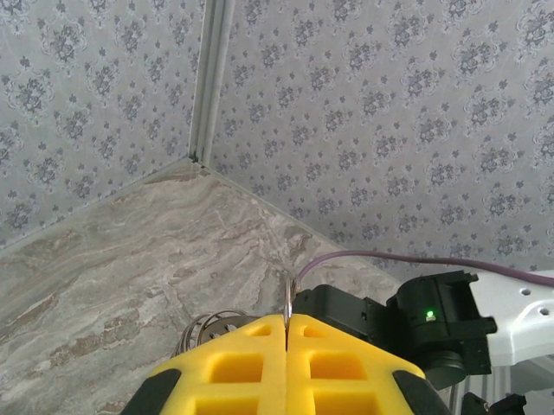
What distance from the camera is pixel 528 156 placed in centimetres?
55.3

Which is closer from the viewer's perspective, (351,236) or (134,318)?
(134,318)

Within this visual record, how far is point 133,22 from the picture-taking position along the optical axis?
55.2cm

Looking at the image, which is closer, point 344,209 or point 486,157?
point 486,157

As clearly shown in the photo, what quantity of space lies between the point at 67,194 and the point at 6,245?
123 mm

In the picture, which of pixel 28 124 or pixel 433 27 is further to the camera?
pixel 433 27

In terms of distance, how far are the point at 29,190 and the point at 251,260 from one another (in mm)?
388

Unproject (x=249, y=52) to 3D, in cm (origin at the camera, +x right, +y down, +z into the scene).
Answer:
(-6.6, -32.7, 70.9)

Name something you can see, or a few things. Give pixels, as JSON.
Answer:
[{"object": "keyring", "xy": [288, 298]}]

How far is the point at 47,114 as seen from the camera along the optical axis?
504 millimetres

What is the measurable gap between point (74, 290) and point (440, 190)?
0.66 meters

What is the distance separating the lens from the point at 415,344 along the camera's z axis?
0.27 meters

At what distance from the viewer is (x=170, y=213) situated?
2.265 ft

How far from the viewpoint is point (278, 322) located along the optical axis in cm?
8.4

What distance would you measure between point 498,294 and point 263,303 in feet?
1.28

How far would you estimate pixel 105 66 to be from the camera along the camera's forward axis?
1.794 feet

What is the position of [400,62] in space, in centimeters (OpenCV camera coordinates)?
(20.5, -25.1, 58.1)

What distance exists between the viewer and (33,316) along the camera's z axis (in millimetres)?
471
